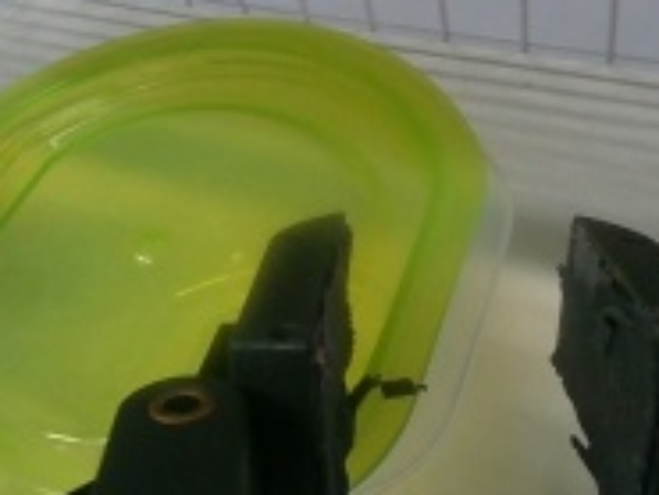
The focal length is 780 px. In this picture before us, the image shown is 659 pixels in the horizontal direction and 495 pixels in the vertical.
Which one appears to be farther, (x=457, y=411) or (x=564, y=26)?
(x=564, y=26)

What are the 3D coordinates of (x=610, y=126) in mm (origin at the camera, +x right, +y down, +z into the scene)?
(75, -32, 201)

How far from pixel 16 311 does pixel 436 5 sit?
0.568 ft

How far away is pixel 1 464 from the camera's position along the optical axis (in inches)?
4.65

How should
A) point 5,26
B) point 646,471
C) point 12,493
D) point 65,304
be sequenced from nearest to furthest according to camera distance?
point 646,471, point 12,493, point 65,304, point 5,26

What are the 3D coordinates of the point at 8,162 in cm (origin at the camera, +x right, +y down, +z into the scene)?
(-5.9, -1.6, 14.6)

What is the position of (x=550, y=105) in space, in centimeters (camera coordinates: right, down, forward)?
(6.1, -3.9, 21.0)

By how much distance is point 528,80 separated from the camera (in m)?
0.218

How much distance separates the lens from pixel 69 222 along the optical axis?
0.481 feet

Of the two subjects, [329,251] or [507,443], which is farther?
[507,443]

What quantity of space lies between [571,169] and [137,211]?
0.359 ft

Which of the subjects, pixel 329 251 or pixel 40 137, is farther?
pixel 40 137

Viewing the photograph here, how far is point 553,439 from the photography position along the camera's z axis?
0.152m

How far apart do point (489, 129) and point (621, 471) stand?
0.452 ft

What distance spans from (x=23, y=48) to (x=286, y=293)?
24.5 cm

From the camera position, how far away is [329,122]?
13.9cm

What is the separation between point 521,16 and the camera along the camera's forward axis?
8.66 inches

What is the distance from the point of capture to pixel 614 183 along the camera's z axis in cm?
18.9

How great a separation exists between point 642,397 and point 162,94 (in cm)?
10.9

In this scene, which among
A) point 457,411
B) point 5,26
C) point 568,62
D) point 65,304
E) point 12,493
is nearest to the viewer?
point 12,493

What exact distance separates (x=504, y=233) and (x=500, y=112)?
0.045m

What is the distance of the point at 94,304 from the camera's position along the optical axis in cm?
13.8

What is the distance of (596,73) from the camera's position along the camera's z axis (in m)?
0.214
